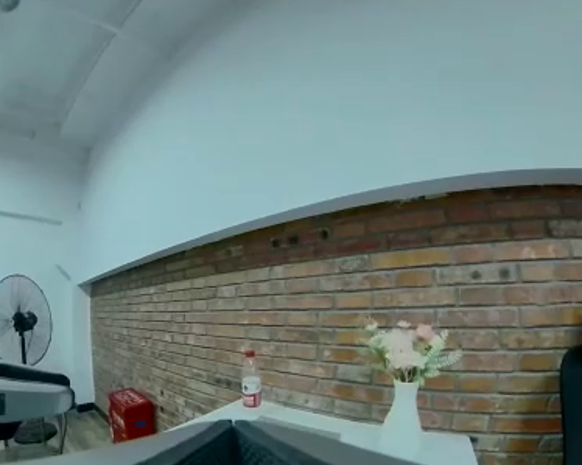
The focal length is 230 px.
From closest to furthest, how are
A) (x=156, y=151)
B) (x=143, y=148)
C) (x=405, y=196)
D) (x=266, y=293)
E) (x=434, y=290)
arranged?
(x=434, y=290) < (x=405, y=196) < (x=266, y=293) < (x=156, y=151) < (x=143, y=148)

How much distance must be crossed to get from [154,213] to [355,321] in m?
1.079

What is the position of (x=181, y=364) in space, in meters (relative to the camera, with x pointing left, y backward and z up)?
(0.548, -0.974, -0.661)

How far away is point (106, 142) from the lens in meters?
1.911

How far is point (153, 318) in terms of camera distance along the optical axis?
3.841ft

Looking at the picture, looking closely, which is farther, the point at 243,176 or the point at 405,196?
the point at 243,176

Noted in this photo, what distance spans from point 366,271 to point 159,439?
0.726m

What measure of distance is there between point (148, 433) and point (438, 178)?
1.808m

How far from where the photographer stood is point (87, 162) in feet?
7.172

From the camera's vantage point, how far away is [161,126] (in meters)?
1.308

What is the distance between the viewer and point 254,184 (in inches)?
32.76

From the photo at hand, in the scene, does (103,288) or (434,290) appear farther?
(103,288)

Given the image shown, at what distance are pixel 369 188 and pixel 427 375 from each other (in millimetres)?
466

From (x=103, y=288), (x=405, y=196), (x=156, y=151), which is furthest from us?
(x=103, y=288)

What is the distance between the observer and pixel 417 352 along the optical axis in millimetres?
444

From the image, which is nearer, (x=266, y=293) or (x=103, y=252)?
(x=266, y=293)

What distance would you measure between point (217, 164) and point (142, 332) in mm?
1127

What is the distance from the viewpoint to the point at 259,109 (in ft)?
2.987

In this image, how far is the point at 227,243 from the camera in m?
1.016

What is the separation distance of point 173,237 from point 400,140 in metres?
0.935

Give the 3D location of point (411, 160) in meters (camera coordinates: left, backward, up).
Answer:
(-0.308, -0.610, 0.191)

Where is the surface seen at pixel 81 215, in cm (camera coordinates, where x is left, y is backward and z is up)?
(216.9, -194.9, 32.3)

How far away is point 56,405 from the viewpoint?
0.099 metres
